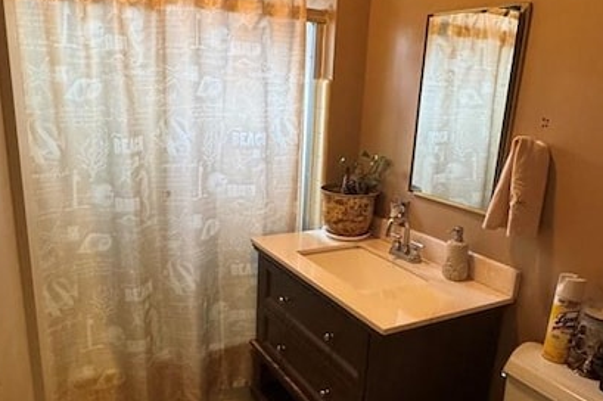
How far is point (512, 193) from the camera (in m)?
1.506
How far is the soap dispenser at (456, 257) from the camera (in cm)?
177.0
